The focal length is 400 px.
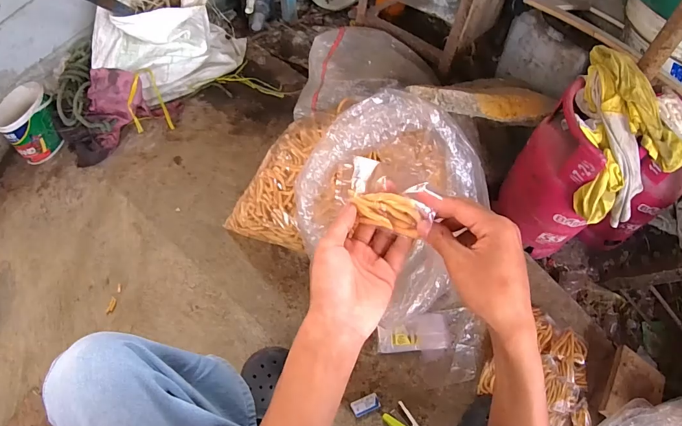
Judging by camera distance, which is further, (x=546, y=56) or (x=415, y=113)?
(x=546, y=56)

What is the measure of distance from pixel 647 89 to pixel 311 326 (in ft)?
2.26

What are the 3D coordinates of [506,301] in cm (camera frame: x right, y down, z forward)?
(13.2, 6.8, 29.1)

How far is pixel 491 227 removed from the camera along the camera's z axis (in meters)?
0.31

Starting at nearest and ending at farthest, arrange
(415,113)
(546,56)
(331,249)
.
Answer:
1. (331,249)
2. (415,113)
3. (546,56)

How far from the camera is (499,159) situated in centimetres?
95.3

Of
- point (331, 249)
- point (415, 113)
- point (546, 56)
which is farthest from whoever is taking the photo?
point (546, 56)

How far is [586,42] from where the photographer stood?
889 millimetres

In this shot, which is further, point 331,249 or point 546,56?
point 546,56

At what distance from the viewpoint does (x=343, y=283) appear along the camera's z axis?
1.080 ft

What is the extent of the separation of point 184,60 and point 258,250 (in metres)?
0.57

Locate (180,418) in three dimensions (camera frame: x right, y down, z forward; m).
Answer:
(-0.143, 0.181, 0.298)

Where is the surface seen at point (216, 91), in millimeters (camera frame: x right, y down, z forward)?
(-356, -361, 1079)

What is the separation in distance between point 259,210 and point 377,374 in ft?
1.32

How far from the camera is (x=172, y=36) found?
0.85 meters

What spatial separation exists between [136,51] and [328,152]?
2.270 ft

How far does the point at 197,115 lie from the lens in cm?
102.8

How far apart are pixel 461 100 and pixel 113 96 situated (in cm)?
84.5

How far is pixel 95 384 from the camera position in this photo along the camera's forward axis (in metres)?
0.25

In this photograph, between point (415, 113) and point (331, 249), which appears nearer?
point (331, 249)

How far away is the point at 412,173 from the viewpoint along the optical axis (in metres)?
0.71

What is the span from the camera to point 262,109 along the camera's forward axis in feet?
3.50

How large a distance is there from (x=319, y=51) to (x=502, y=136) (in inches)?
19.83
